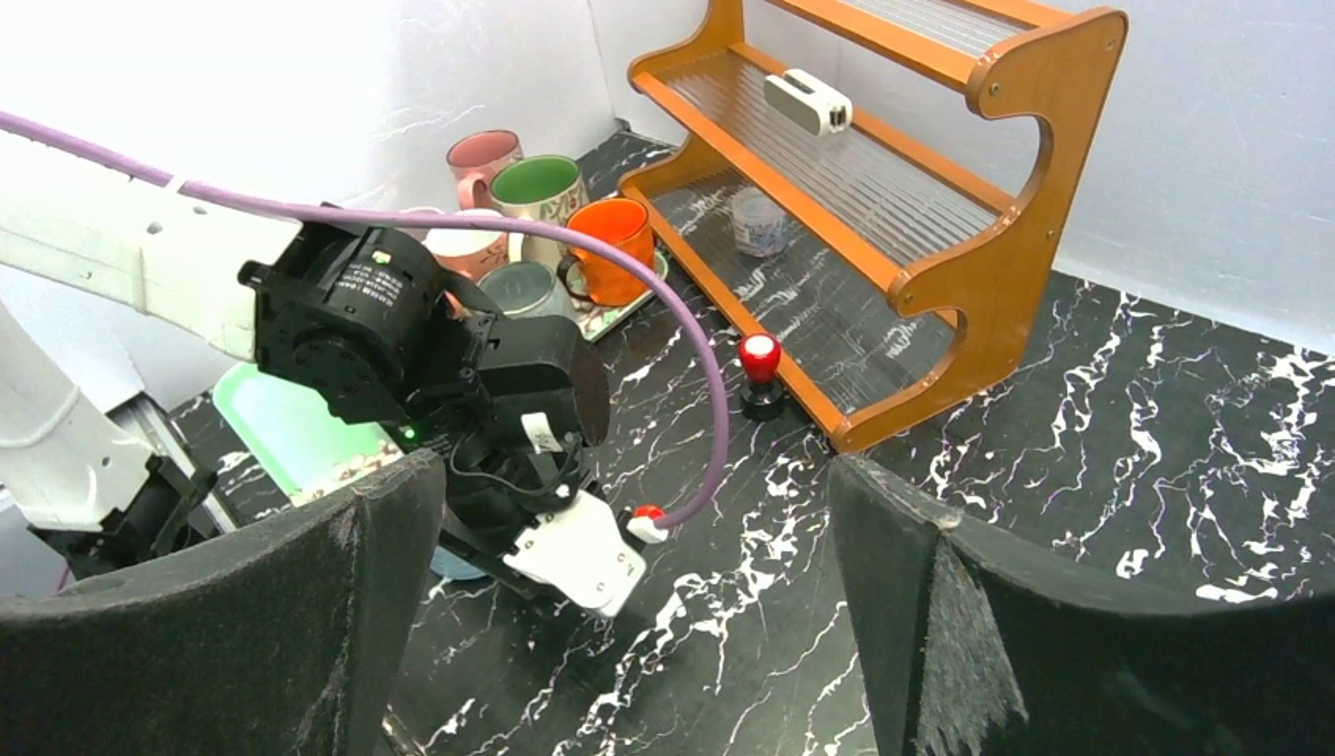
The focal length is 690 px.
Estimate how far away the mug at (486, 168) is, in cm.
77.5
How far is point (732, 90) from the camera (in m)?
0.73
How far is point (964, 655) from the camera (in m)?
0.08
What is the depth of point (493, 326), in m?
0.35
